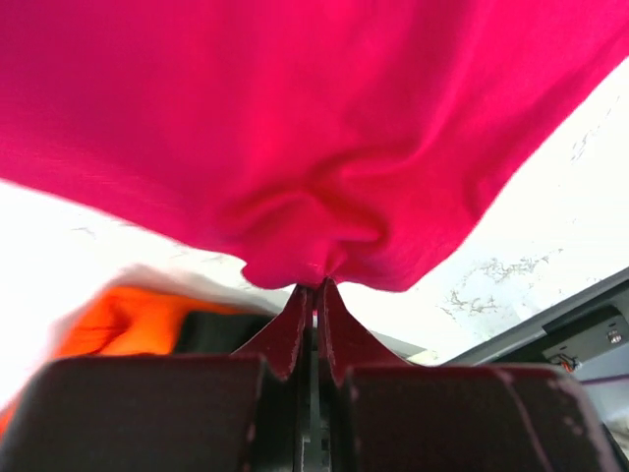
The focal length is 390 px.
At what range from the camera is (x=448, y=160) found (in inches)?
6.06

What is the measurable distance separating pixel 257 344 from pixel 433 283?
158mm

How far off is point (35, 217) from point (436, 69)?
14.6 cm

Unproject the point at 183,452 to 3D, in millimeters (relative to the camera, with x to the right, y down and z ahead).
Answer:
(-10, 16, 29)

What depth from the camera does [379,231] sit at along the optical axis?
6.47 inches

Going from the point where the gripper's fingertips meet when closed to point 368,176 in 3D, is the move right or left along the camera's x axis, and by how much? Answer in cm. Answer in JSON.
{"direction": "right", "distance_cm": 2.0}

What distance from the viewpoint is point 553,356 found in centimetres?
33.2

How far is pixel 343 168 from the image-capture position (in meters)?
0.146

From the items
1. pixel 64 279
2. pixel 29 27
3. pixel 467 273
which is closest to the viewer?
pixel 29 27

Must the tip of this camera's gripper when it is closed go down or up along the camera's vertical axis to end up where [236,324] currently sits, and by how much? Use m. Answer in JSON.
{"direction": "down", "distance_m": 0.022}

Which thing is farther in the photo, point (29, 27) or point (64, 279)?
point (64, 279)

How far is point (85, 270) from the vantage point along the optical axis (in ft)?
0.517

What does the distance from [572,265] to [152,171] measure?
0.806ft

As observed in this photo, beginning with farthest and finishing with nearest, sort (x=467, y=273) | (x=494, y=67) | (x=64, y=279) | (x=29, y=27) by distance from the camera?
1. (x=467, y=273)
2. (x=64, y=279)
3. (x=494, y=67)
4. (x=29, y=27)

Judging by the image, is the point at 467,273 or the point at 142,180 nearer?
the point at 142,180

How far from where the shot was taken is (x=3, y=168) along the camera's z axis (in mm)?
119

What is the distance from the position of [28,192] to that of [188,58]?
7.2 cm

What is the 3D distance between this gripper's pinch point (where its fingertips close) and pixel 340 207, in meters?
0.033

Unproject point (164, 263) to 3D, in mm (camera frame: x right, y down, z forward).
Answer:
(-66, 11, 164)

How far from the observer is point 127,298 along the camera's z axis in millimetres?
163

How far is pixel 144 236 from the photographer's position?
15.1 cm

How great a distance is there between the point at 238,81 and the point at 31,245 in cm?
10.0

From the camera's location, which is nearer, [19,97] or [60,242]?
[19,97]

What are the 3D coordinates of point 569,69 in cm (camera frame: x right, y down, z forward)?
(8.8, -5.9, 13.4)

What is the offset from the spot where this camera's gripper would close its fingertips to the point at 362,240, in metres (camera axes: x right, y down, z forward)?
(0.020, -0.017, 0.017)

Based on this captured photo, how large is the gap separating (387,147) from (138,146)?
8.6cm

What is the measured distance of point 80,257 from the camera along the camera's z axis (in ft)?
0.498
